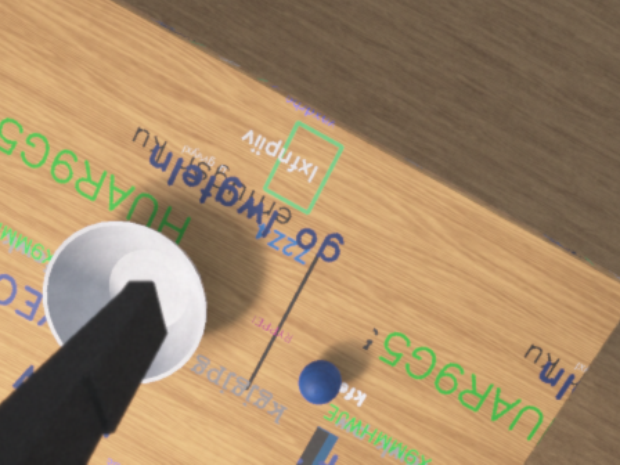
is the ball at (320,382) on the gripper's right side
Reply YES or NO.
NO

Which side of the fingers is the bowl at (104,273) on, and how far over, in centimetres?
Left: 23.1 centimetres

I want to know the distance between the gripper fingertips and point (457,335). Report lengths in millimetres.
About 328 millimetres

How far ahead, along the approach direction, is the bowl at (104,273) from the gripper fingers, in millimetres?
About 268 millimetres

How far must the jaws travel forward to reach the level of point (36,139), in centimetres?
About 31.3 centimetres

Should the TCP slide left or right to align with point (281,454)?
Left

